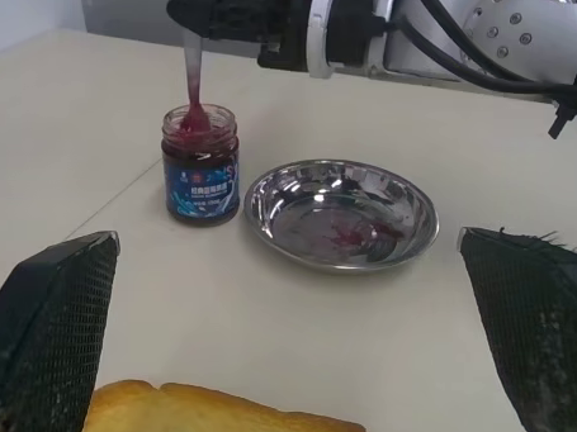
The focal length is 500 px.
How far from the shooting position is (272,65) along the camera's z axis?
315 millimetres

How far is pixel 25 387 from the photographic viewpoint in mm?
59

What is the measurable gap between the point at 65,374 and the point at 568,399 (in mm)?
71

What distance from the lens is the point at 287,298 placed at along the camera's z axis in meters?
0.324

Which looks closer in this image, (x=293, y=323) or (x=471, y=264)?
(x=471, y=264)

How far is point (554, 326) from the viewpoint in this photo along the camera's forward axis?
7.5cm

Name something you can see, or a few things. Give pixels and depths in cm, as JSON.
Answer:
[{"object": "spoon", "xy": [192, 75], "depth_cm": 34.9}]

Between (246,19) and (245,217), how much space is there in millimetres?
151

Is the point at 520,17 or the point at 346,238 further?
the point at 346,238

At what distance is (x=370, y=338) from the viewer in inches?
11.82

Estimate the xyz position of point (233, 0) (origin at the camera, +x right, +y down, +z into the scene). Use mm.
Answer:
(-33, -131, 299)

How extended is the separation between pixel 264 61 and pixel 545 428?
0.903 ft

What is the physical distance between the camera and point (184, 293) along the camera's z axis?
0.322 metres

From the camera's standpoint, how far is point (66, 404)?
0.071m

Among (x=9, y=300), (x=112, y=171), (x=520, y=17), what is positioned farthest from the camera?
(x=112, y=171)

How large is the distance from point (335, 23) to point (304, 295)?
166 millimetres

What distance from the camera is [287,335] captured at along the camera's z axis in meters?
0.299

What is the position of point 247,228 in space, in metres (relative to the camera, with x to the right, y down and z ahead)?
(-0.031, 0.010, 0.381)
